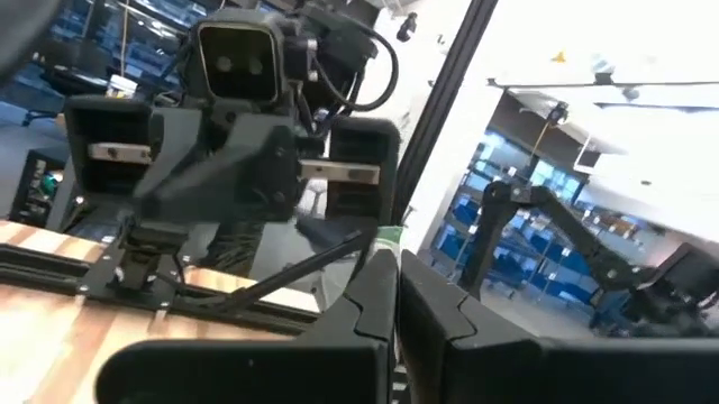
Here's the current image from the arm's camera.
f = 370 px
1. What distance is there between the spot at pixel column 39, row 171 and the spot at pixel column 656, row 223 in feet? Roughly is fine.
19
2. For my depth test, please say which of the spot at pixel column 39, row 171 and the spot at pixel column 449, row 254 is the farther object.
spot at pixel column 449, row 254
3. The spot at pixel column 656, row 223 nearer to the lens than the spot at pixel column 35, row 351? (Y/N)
N
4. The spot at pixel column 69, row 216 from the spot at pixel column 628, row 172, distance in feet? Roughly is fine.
18
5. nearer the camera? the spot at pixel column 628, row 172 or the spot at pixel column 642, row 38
spot at pixel column 642, row 38
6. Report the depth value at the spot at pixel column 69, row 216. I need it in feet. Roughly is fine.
5
